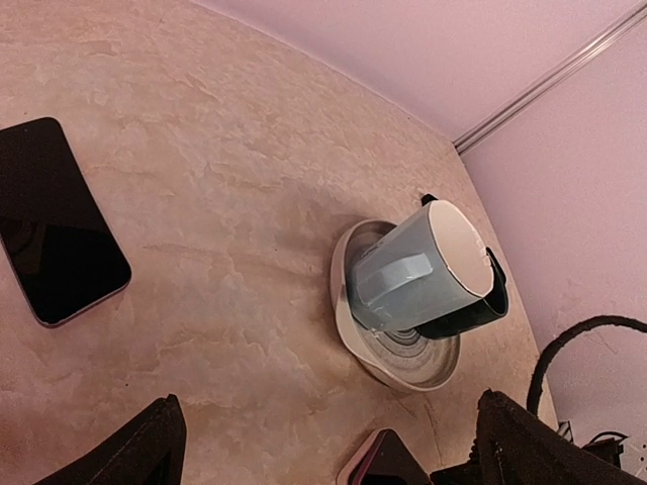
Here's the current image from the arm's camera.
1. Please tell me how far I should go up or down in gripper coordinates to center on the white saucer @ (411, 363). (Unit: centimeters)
16.3 cm down
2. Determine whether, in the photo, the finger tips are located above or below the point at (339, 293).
Below
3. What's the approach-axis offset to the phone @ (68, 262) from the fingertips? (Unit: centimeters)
9.2 cm
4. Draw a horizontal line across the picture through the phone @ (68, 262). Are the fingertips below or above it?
Below
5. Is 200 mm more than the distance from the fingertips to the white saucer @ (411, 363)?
No
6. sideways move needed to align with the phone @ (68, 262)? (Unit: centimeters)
15.5 cm to the left
